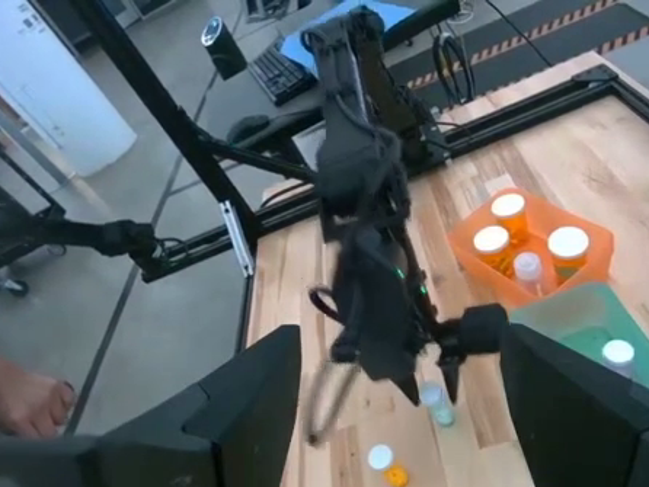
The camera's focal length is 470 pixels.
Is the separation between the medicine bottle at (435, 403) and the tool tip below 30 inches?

Yep.

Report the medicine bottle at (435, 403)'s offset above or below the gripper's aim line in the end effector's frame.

Down by 10.3 inches.

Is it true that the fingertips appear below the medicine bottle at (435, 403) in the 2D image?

Nope.

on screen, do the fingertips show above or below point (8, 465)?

Above.

